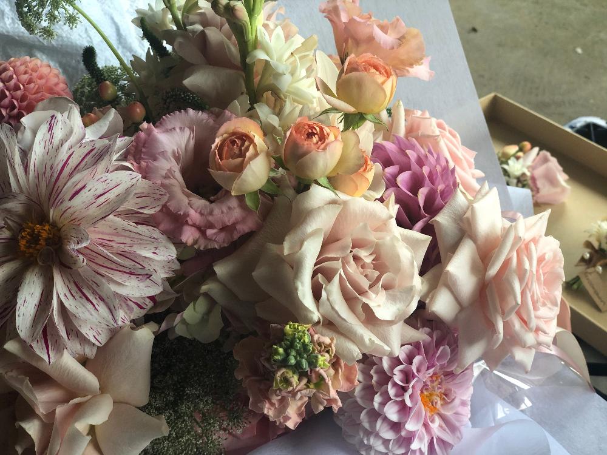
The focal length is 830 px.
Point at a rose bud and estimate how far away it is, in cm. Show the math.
Pixel: (240, 157)
Opposite edges: (238, 117), (241, 193)
Size in pixels = sqrt((241 - 238)^2 + (193 - 117)^2) = 76 px
True size: about 3.8 cm
Distance = focal length * true size / size in pixels = 830 * 3.8 / 76 = 41.5 cm
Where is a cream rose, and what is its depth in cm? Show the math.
Pixel: (332, 270)
Opposite edges: (241, 247), (418, 296)
Size in pixels = sqrt((418 - 241)^2 + (296 - 247)^2) = 184 px
True size: about 9.3 cm
Distance = focal length * true size / size in pixels = 830 * 9.3 / 184 = 42.0 cm
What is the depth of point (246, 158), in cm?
40.5
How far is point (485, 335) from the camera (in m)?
0.461
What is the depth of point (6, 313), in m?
0.406
